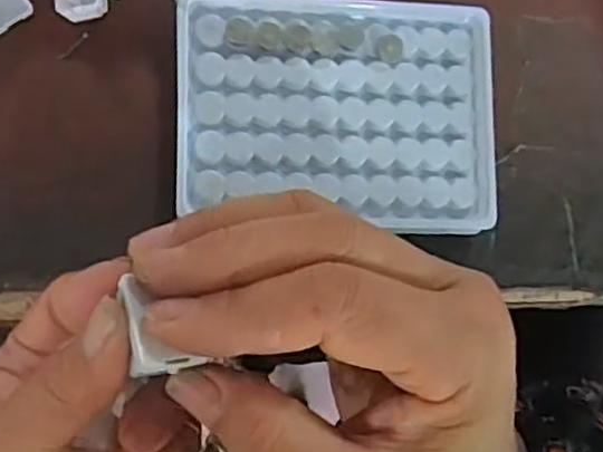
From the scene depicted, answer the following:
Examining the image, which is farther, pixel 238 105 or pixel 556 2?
pixel 556 2

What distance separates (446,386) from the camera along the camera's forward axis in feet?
0.62

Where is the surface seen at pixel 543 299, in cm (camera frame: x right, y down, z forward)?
(10.7, 3.3, 33.9)

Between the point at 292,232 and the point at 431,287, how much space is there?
0.04 metres

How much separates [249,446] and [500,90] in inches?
8.66

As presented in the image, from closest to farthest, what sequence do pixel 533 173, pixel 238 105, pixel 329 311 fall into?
pixel 329 311, pixel 238 105, pixel 533 173

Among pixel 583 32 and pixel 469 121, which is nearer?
pixel 469 121

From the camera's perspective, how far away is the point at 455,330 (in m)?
0.19

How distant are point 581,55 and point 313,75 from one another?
0.441 feet

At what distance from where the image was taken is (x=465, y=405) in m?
0.19

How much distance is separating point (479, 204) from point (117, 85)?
0.522 feet

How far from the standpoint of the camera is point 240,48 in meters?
0.30

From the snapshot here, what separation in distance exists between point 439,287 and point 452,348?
0.059ft

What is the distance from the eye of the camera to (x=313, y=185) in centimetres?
30.3

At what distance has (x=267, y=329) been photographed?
180 millimetres

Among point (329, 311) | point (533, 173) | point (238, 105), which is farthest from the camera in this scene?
point (533, 173)

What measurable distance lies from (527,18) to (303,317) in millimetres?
235

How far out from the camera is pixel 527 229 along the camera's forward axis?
34.0 cm

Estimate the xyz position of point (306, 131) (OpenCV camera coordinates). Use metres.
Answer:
(0.002, -0.039, 0.305)

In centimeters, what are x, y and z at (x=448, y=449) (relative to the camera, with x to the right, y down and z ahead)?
(3.8, 5.8, 19.8)

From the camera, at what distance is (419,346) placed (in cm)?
18.6

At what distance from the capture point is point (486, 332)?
0.632 feet
